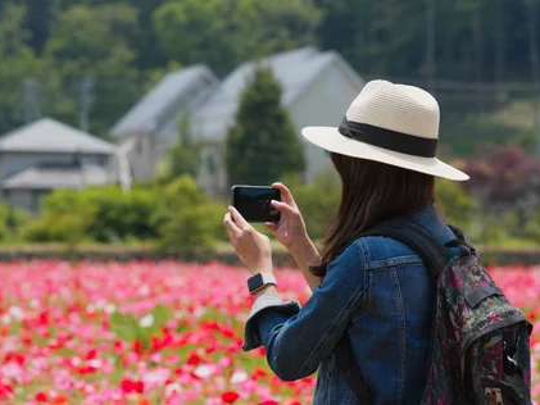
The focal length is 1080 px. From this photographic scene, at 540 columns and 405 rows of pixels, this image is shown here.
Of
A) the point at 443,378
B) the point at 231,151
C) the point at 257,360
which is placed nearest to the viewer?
the point at 443,378

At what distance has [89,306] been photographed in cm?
698

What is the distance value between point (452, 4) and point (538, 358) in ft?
245

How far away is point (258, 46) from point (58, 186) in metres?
29.4

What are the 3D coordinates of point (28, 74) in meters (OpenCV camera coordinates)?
(-17.69, -9.36, 78.79)

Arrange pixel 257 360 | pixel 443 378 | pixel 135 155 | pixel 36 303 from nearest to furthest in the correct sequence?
1. pixel 443 378
2. pixel 257 360
3. pixel 36 303
4. pixel 135 155

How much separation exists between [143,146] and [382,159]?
54.4 m

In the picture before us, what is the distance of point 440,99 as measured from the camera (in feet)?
234

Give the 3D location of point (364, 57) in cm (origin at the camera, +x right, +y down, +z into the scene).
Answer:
(686, -1052, 7800)

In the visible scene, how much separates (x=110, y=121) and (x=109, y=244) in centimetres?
5637

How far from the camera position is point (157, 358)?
4926 mm

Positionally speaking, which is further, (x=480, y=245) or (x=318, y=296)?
(x=480, y=245)

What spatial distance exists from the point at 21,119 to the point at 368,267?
74.0 meters

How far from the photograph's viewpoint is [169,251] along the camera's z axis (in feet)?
52.1

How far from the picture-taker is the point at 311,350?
93.4 inches

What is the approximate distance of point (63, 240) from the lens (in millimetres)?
17729

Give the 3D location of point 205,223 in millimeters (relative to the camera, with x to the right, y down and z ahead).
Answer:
(-963, 318, 16174)

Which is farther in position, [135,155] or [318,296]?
[135,155]

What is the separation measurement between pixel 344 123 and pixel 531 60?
255ft

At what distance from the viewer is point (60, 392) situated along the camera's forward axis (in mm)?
4222

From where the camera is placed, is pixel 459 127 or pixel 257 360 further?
pixel 459 127

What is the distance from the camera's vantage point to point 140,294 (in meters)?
8.14

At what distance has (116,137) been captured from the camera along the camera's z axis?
60.3m
